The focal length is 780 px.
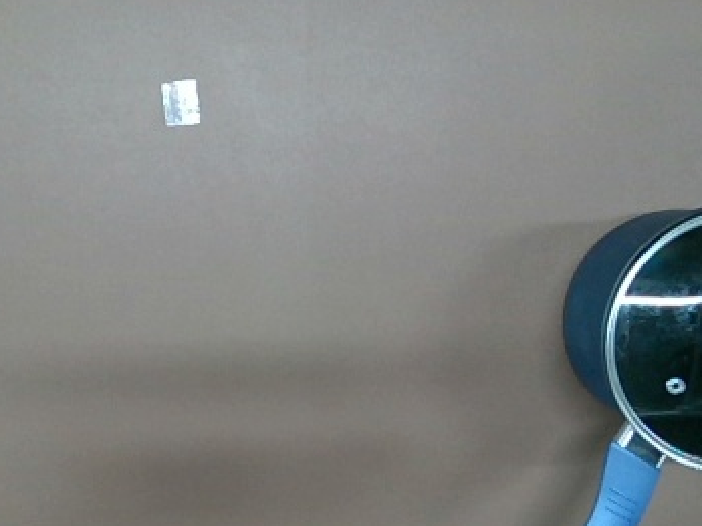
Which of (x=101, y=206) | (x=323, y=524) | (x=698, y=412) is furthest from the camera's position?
(x=323, y=524)

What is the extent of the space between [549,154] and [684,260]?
12.3 cm

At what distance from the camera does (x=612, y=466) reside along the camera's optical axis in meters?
0.524

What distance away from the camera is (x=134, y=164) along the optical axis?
546mm

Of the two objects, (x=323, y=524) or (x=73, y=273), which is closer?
(x=73, y=273)

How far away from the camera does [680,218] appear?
1.681 ft

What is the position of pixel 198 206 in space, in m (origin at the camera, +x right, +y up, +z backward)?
(-0.109, 0.040, -0.554)

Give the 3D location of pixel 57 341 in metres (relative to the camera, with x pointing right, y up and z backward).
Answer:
(-0.214, -0.057, -0.548)

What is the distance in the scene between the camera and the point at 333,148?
562 millimetres

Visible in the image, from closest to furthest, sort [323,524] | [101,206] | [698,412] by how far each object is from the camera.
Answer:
[698,412]
[101,206]
[323,524]

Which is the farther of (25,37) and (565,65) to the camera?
(565,65)

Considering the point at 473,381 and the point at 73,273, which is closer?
the point at 73,273

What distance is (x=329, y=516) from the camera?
58.2 cm

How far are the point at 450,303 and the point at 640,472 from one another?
168 millimetres

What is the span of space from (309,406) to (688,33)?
0.379m

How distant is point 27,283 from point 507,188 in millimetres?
352

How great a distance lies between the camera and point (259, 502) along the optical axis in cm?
57.5

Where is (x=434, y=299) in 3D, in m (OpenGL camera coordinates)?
(0.060, -0.027, -0.579)

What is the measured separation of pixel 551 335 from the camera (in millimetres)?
592

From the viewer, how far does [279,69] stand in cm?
55.4

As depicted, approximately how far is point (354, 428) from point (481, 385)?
0.099 m

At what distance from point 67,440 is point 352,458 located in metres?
0.212

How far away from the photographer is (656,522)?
61.2 cm
